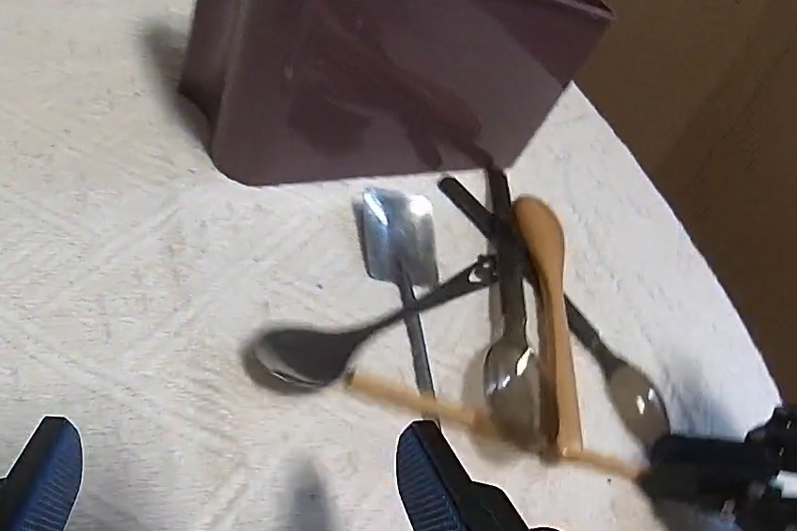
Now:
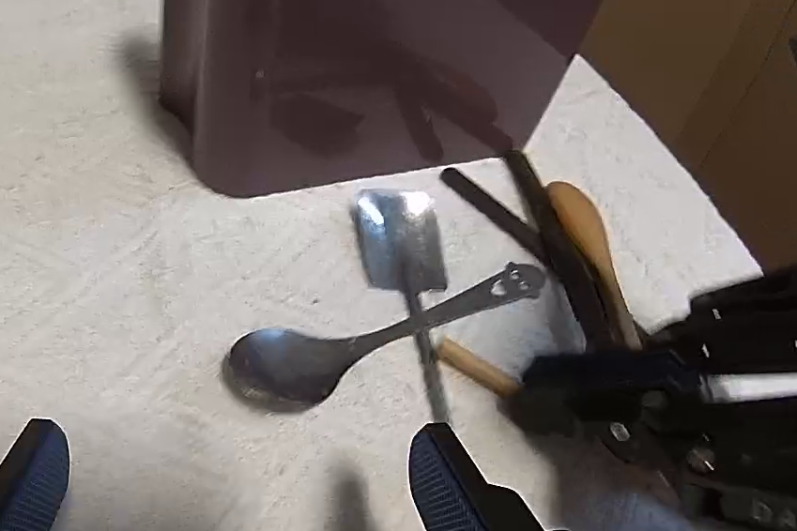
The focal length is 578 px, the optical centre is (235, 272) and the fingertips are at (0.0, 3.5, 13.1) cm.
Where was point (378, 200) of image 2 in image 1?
[382, 199]
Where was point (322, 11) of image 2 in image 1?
[349, 24]
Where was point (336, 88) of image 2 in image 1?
[350, 93]
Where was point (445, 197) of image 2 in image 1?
[441, 202]
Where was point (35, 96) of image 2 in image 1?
[61, 71]
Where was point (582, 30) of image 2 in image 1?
[580, 61]
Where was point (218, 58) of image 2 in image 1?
[249, 57]
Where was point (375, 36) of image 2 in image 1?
[392, 50]
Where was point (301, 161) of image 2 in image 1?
[310, 157]
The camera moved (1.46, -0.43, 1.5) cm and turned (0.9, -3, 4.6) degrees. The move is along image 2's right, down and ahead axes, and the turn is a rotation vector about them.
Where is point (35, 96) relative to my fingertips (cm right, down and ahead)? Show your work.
Match in image 1: (61, 71)
Lens distortion: large, but it has little effect on this depth
Without the rotation = (61, 71) rotated by (-0.9, 3, -4.6) degrees = (79, 97)
Shift in x = 79 - 35 = 44 px
Pixels from centre = 79 - 235 = -156 px
Depth = (focal length · move right - pixels from centre · move ahead) / shift = (578 · 1.46 - (-156) · 1.5) / 44 = (843.88 - (-234)) / 44 = 1077.88 / 44 = 24.5 cm
Right of the camera ≈ -9.2 cm
Down from the camera ≈ -8.1 cm
From the fingertips = (right, down, depth) - fingertips = (-9.2, -8.1, 24.5) - (0.0, 3.5, 13.1) = (-9.2, -11.6, 11.4) cm
Would the fingertips close on that exact spot? no
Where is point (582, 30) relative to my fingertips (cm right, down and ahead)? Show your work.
Match in image 1: (580, 61)
Lens distortion: too large to triangulate
Depth ≈ 20.7 cm
Right of the camera ≈ 15.5 cm
Down from the camera ≈ -10.8 cm
From the fingertips = (right, down, depth) - fingertips = (15.5, -10.8, 20.7) - (0.0, 3.5, 13.1) = (15.5, -14.3, 7.6) cm
Would the fingertips close on that exact spot? no
